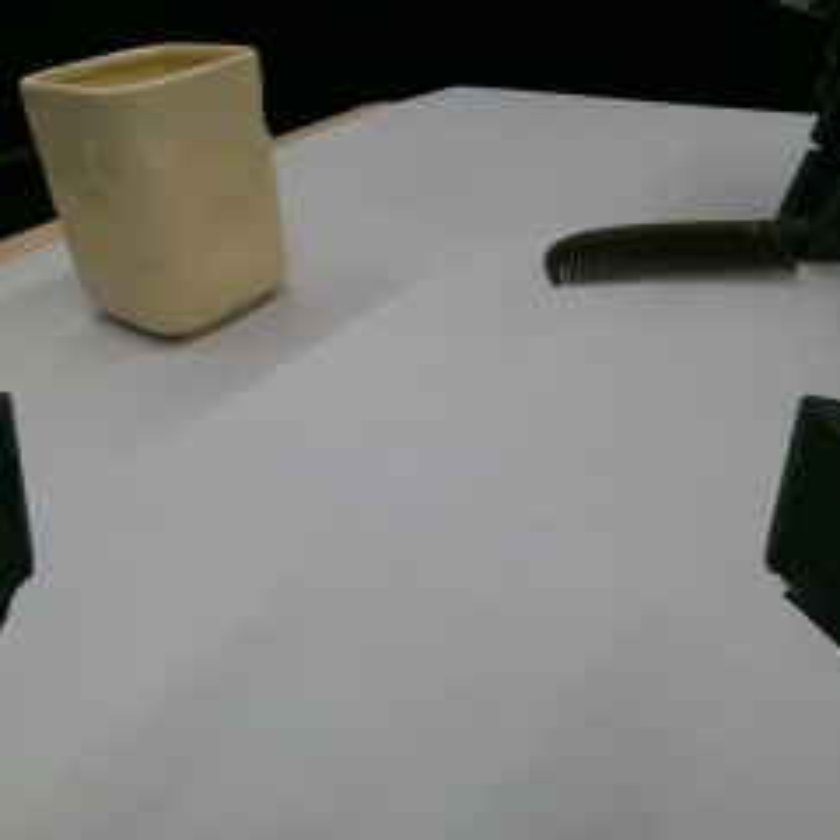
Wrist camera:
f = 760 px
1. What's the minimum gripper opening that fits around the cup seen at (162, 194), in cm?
9.9 cm
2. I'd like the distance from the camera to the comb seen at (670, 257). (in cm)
36.6 cm
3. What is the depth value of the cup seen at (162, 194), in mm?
305 mm
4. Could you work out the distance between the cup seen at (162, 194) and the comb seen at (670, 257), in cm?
23.9 cm
